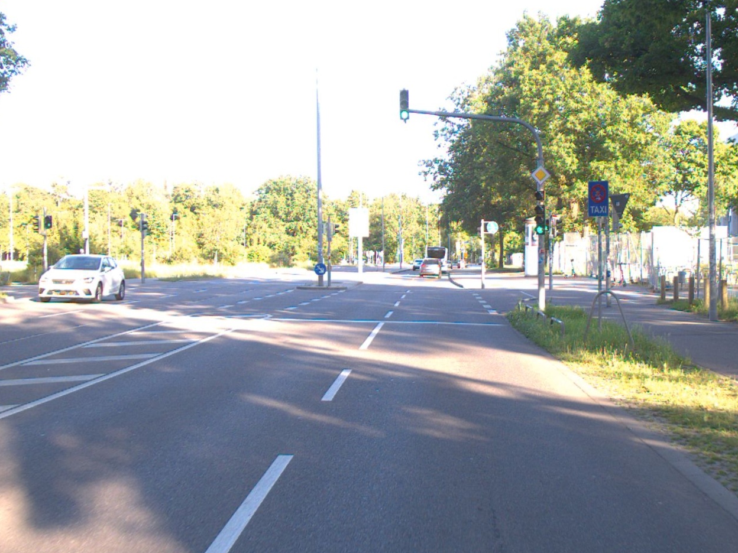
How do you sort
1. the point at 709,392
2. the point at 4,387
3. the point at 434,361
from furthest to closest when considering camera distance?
the point at 434,361, the point at 4,387, the point at 709,392

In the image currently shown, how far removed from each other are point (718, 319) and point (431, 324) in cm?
670

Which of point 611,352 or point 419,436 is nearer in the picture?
point 419,436

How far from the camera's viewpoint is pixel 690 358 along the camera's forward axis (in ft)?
46.3

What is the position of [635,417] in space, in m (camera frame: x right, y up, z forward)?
(2.66, -1.35, 9.41)

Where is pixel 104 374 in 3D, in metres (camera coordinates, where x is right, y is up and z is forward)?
(-3.38, -1.20, 12.61)

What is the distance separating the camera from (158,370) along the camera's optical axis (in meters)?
13.1

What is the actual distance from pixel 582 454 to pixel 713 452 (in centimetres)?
109

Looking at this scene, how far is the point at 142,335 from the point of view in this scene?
1835 cm

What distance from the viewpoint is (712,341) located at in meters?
16.7

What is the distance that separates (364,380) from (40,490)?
19.8ft

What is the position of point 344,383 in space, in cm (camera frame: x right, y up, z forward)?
(-30, -127, 1200)

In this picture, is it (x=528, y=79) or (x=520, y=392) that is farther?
(x=528, y=79)

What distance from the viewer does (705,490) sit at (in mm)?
6484

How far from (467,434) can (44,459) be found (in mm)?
3467

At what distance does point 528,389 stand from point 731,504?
18.2 feet

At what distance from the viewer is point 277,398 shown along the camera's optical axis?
10683 mm

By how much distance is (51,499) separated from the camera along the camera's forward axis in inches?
243

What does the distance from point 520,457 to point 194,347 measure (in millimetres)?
9537

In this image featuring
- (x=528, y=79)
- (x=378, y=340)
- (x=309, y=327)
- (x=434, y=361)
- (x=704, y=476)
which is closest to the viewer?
(x=704, y=476)

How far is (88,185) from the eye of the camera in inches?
2445

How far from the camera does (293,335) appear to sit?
1888cm

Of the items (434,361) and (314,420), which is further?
(434,361)
